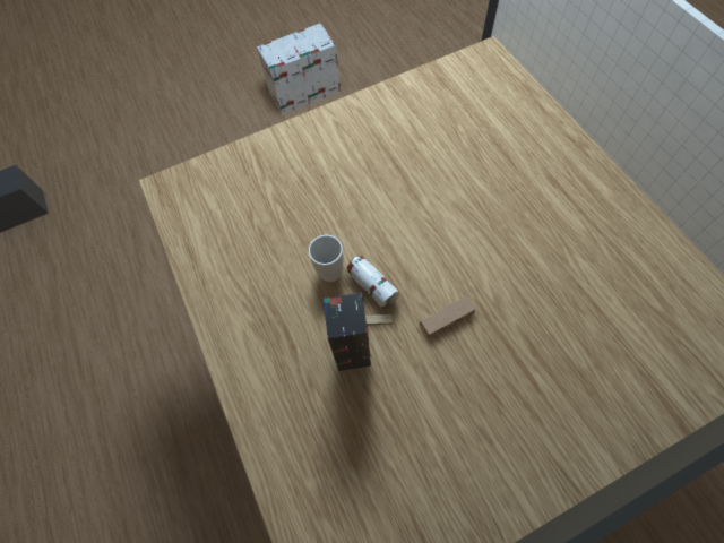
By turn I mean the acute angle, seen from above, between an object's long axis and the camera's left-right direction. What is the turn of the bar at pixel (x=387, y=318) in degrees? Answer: about 2°
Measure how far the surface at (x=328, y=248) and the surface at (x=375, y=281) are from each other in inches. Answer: about 5.5 inches
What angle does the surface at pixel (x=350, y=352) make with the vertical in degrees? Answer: about 0°
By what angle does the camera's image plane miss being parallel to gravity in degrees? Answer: about 64°
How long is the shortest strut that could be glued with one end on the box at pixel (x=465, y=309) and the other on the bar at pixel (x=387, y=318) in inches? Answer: about 2.5 inches
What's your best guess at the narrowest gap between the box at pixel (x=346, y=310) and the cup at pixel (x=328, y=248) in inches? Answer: about 5.1 inches
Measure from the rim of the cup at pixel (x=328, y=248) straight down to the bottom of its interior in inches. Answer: about 4.2 inches
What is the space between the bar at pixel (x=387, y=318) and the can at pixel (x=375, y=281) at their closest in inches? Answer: about 0.6 inches
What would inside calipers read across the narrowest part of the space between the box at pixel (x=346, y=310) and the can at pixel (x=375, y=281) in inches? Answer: about 2.5 inches
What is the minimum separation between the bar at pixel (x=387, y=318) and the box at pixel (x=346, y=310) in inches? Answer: about 0.6 inches
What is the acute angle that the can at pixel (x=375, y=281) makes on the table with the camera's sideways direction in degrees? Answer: about 49°
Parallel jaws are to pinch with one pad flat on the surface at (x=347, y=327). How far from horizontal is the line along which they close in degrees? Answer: about 90°
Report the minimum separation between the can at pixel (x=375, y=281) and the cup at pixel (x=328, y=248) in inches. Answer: about 0.4 inches
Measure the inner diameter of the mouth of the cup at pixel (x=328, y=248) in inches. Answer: about 2.8 inches
